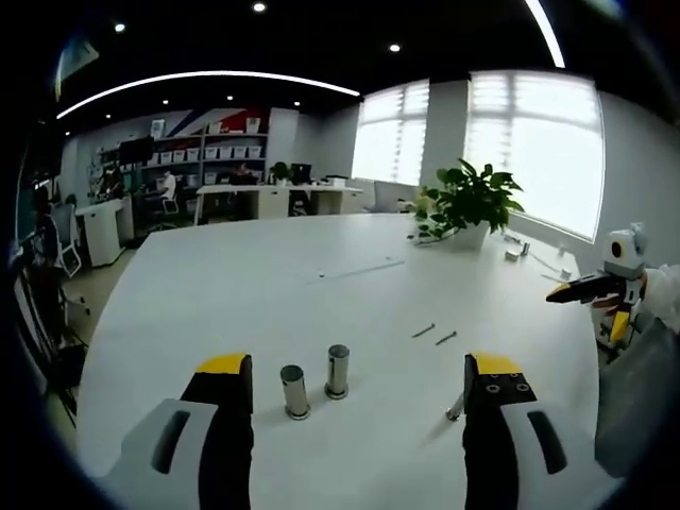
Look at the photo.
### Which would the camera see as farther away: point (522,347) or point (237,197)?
Point (237,197).

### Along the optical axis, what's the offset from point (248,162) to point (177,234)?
Looks like -3.667 metres.

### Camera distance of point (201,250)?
I'd estimate 0.530 metres.

